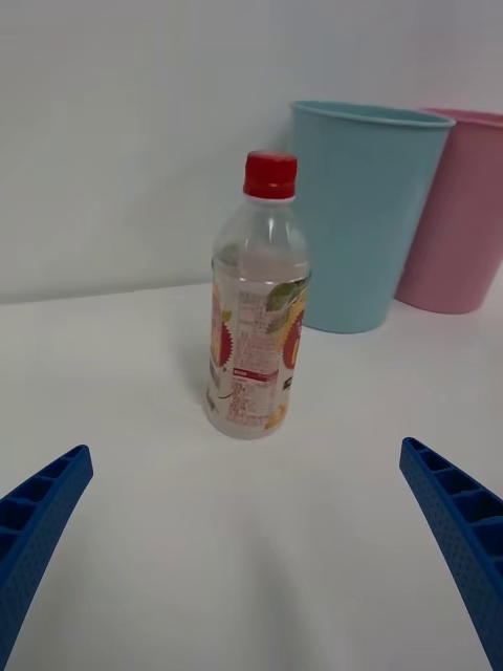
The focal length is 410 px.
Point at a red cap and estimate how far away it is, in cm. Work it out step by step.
Pixel: (269, 175)
Edge pixels: (245, 174), (295, 178)
Size in the image = √((295 − 245)² + (178 − 174)²) = 50 px
Actual size ≈ 3.0 cm
Depth = focal length × actual size ÷ size in the image = 410 × 3.0 ÷ 50 = 24.6 cm
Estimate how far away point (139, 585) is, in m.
0.222
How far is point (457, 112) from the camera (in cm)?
53.2
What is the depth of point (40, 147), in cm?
40.5
